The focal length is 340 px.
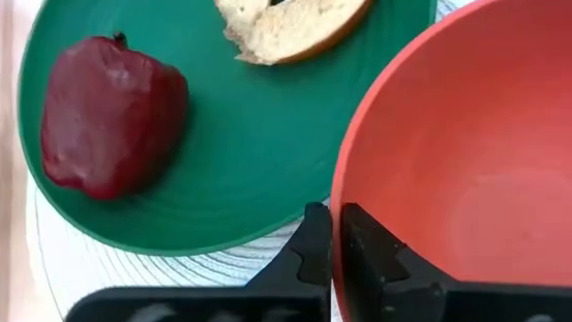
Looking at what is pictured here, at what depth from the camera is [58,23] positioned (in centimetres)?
23.6

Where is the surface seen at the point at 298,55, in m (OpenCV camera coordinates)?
(0.006, -0.053, 0.171)

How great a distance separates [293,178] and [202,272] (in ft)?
0.243

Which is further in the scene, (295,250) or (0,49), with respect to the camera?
(0,49)

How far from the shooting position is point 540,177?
0.134m

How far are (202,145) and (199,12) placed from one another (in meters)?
0.096

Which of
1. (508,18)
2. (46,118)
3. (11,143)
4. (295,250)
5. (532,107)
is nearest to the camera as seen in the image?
(295,250)

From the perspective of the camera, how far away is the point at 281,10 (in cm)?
17.4

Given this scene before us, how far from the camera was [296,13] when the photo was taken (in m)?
0.170

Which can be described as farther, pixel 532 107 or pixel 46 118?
pixel 46 118

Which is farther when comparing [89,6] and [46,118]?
[89,6]

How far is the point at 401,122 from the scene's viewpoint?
0.120 meters

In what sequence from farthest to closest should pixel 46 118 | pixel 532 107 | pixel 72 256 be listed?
pixel 72 256 > pixel 46 118 > pixel 532 107

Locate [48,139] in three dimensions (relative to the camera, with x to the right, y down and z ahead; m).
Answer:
(-0.114, -0.010, 0.166)

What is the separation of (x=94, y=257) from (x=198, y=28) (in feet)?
0.522

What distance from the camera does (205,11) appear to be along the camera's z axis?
22.6cm

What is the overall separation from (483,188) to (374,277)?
0.099 m

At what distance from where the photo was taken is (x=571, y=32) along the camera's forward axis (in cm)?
10.7

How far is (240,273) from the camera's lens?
17.8cm

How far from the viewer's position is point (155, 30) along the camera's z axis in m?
0.237

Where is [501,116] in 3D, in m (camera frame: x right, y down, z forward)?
(0.087, -0.018, 0.132)

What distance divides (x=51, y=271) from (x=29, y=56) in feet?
0.456
